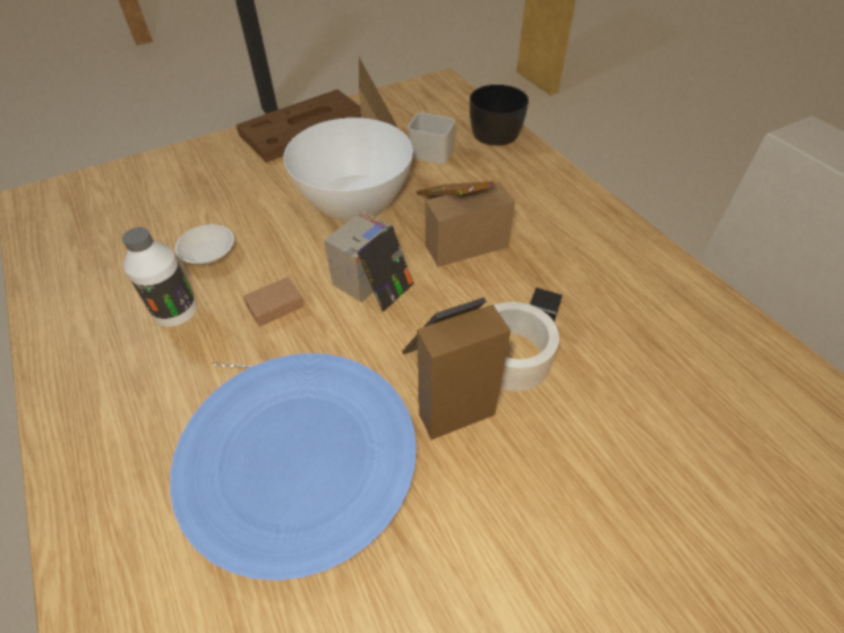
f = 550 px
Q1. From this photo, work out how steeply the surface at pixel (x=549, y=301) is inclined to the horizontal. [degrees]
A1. 0 deg

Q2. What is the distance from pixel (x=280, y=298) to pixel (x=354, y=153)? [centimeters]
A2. 32.2cm

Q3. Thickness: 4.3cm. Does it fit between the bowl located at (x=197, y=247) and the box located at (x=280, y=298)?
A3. yes

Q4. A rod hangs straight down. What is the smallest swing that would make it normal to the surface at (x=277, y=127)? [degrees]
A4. 1 deg

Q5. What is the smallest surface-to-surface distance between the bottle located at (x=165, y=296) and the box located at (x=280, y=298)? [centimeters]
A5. 6.6cm

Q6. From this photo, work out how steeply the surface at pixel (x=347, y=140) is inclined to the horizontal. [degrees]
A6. 68 deg

